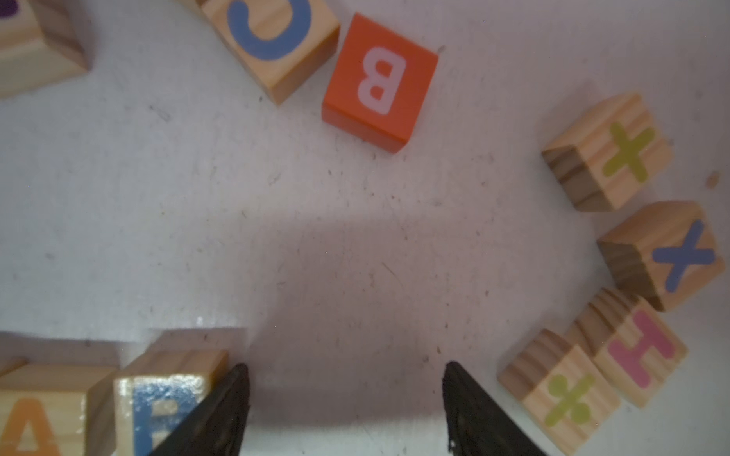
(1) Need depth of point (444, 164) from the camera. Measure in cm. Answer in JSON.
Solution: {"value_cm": 10.5}
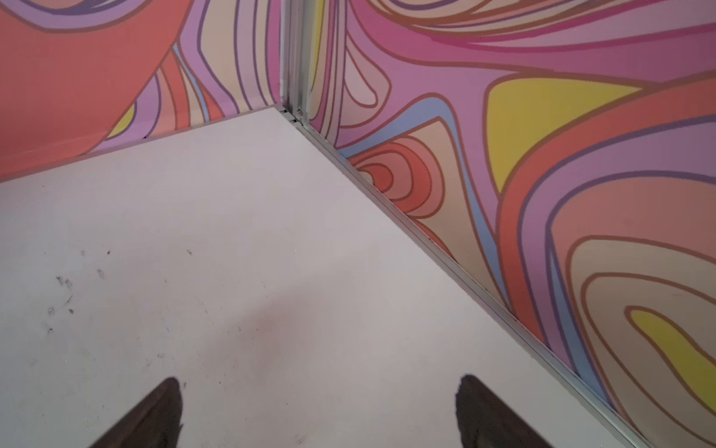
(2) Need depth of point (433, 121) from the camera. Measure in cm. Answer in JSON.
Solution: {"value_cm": 34.4}
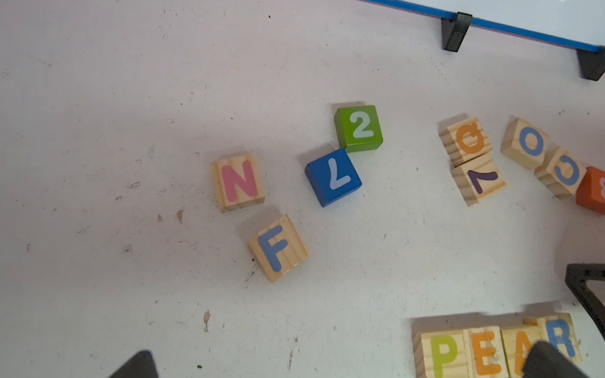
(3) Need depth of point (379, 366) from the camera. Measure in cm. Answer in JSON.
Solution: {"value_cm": 22.9}
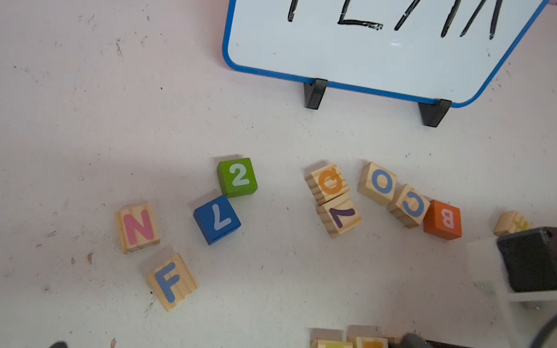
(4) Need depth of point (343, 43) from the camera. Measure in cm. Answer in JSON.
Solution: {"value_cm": 32.7}
